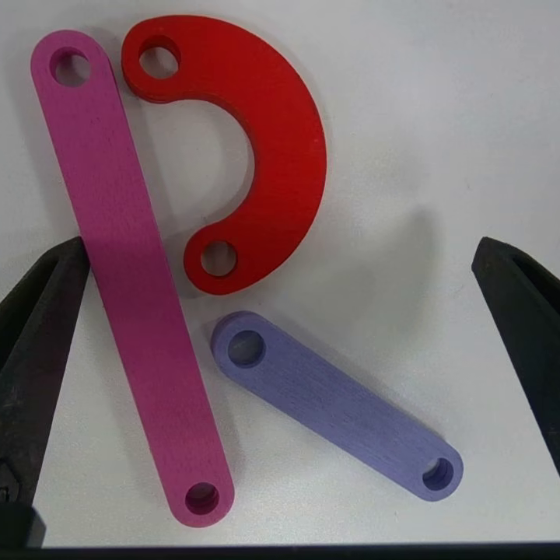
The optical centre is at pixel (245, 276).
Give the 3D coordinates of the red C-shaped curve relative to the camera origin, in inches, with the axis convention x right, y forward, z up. (-0.1, 4.9, 2.0)
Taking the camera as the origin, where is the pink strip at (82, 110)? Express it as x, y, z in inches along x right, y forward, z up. (-1.5, 4.6, 1.5)
